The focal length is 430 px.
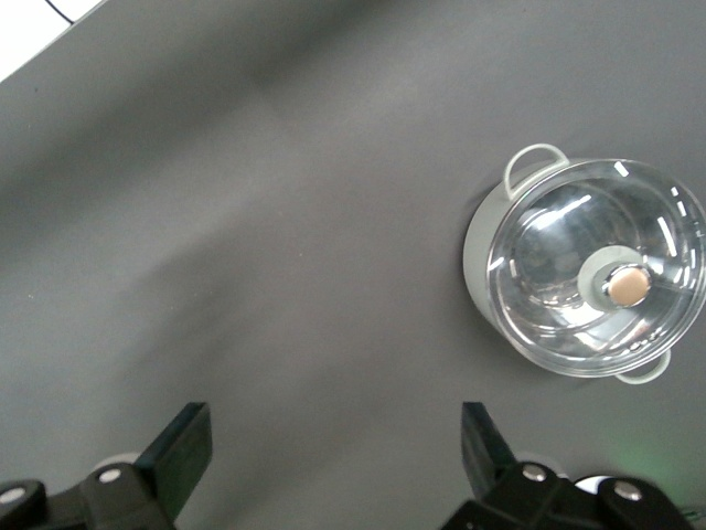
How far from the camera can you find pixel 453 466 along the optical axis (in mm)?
652

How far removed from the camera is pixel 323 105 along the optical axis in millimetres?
556

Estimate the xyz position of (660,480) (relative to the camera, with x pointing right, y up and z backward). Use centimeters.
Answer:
(46.7, -32.9, -65.0)

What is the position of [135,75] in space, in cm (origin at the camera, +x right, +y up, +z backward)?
(-29.0, 25.0, -55.5)

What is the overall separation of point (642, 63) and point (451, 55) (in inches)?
9.51

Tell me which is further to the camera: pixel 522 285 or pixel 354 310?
pixel 354 310

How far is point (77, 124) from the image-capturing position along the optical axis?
1.862 feet

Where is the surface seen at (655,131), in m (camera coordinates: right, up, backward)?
(0.391, 0.176, -0.551)

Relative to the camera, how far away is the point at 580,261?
0.566 m

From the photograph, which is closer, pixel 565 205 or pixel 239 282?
pixel 565 205

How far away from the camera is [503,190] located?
49.2 cm

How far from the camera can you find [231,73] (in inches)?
21.71

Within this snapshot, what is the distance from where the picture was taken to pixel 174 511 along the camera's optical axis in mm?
127

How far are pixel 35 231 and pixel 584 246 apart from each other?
75.6 cm

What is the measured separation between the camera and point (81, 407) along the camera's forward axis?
2.128 ft

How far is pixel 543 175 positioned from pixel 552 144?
14.1 centimetres

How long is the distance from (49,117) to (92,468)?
1.735ft

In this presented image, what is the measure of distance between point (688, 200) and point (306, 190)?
438mm

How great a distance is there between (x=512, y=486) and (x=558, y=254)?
0.531 meters

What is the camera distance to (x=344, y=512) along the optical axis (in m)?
0.671
